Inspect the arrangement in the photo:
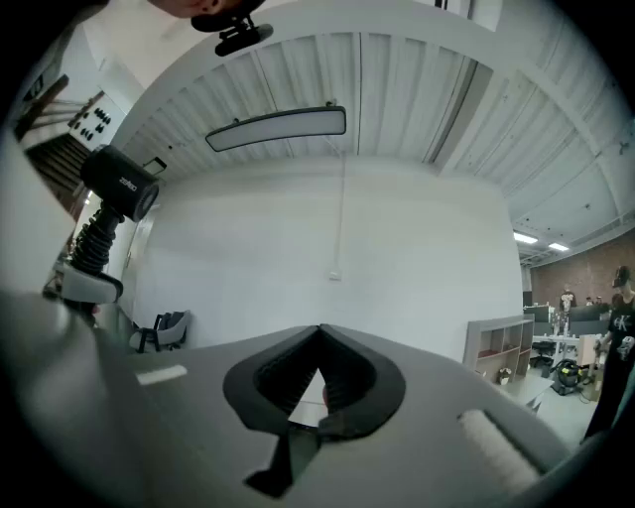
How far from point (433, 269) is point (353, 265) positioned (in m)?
0.628

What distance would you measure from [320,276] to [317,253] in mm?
177

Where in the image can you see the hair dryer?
[119,184]

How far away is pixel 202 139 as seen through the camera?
1.208 meters

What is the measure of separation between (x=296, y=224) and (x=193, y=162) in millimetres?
1879

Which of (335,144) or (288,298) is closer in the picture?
(288,298)

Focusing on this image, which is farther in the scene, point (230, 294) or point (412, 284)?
point (230, 294)

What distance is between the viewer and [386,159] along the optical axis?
1330 millimetres

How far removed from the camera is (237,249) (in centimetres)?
124.7

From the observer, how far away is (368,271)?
105.5 cm

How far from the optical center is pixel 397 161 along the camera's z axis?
1.309m

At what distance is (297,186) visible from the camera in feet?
4.453

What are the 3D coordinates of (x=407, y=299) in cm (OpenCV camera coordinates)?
(62.5, 34.5, 96.1)

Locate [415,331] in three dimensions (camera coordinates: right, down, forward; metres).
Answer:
(0.676, 0.576, 0.887)

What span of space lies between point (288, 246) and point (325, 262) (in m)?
0.334

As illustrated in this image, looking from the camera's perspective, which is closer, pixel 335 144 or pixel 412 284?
pixel 412 284

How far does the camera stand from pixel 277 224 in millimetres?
1261

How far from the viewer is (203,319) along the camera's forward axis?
3.606 feet
